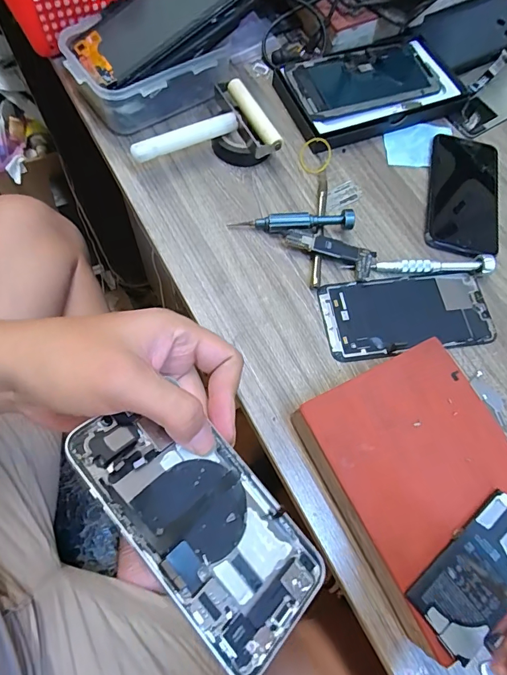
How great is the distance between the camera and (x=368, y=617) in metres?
0.26

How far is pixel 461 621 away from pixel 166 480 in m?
0.18

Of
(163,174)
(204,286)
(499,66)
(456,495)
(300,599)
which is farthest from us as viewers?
(499,66)

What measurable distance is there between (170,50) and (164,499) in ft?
1.15

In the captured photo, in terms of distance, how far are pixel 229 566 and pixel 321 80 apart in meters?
0.42

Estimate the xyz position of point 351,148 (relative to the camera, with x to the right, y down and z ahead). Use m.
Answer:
(0.097, -0.186, 0.403)

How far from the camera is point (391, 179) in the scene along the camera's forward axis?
39.4cm

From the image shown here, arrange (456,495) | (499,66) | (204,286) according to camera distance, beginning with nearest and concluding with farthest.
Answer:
(456,495), (204,286), (499,66)

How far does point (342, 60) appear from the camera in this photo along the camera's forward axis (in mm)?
412

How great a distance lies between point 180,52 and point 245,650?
0.42 m

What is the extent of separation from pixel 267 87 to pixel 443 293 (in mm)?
276

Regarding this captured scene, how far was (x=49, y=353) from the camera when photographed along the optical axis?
8.24 inches

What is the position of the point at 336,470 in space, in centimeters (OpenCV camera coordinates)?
(5.2, 8.4, 25.7)

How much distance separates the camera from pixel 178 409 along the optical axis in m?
0.21

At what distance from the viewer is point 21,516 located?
396 millimetres

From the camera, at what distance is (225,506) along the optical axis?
22.7 cm

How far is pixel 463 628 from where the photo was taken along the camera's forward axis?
224 millimetres

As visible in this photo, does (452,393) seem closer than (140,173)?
Yes

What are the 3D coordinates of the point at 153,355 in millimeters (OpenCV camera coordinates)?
(-57, 10, 235)

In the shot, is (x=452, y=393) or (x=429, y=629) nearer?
(x=429, y=629)

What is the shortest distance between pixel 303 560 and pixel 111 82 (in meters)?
0.39

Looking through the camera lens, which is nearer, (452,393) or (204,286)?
(452,393)

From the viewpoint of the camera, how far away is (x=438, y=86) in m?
0.42
